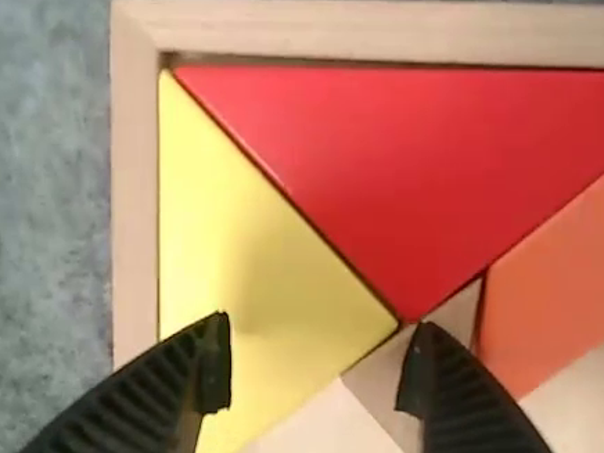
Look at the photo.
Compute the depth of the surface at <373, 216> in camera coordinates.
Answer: 118 millimeters.
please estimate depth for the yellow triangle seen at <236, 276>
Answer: 124 millimeters.
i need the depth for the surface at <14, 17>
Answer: 120 millimeters.
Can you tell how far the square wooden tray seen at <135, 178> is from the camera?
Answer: 123 millimeters.
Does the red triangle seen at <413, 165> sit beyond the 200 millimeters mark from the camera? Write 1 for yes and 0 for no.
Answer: 0
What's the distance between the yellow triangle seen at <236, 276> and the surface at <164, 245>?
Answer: 16 millimeters.
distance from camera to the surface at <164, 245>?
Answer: 125 millimeters.
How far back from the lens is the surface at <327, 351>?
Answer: 126 millimeters.
